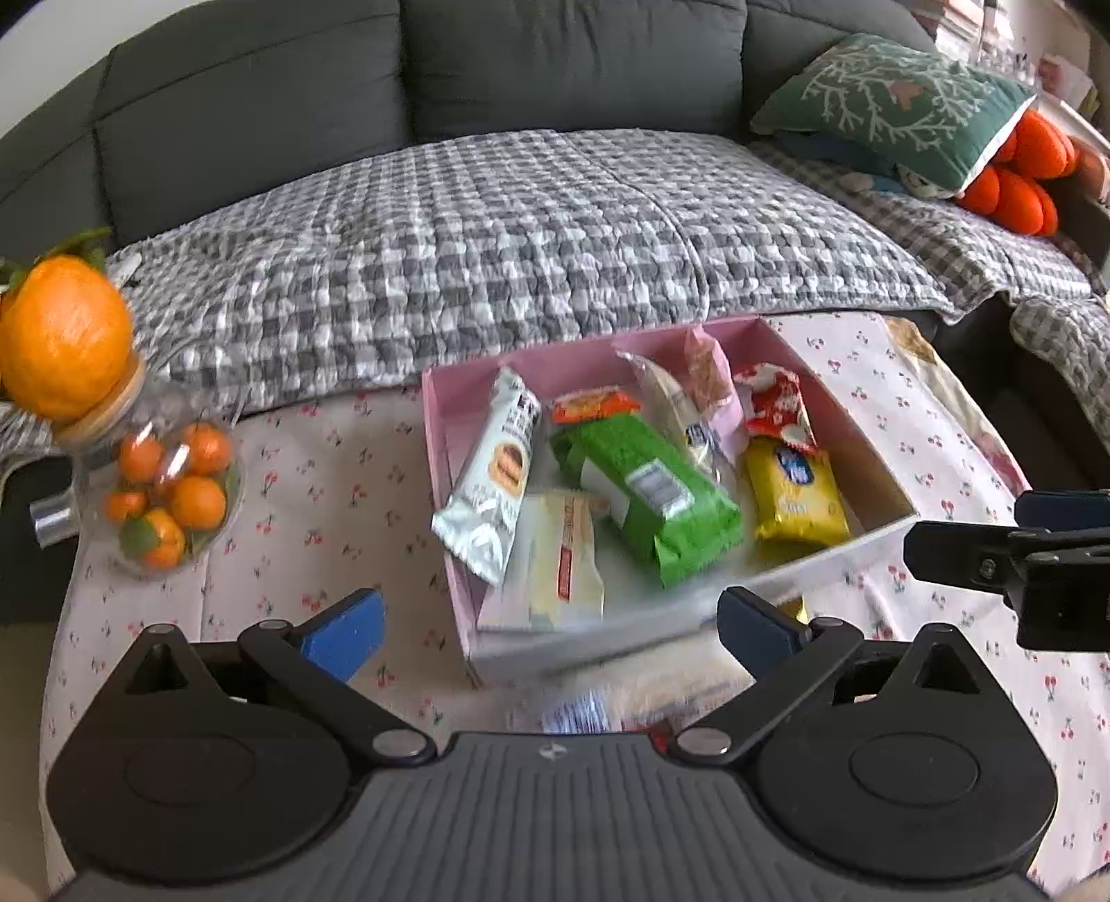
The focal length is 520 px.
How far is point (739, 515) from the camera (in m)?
0.256
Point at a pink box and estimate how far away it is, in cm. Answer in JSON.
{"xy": [452, 399], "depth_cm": 34.2}
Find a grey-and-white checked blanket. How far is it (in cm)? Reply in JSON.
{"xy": [375, 270], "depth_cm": 36.5}
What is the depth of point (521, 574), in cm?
25.5
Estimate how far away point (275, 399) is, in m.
0.350
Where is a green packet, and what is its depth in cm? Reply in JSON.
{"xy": [676, 521], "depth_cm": 24.2}
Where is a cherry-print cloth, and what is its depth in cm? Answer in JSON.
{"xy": [337, 508], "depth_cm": 31.3}
